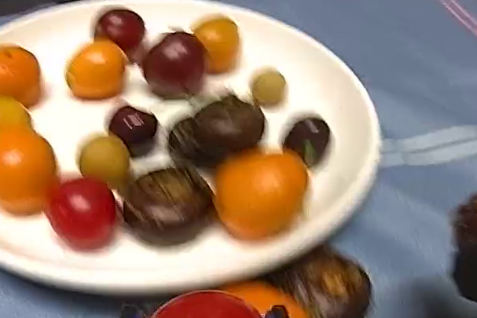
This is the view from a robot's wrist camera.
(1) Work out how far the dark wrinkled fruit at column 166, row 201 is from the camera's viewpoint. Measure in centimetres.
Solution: 20.1cm
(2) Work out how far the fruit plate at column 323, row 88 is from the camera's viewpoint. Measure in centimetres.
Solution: 28.8cm
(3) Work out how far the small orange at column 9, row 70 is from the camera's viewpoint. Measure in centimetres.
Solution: 25.7cm
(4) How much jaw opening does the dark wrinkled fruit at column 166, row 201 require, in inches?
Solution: 1.5in
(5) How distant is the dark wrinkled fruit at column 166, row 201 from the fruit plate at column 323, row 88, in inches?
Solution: 5.7in
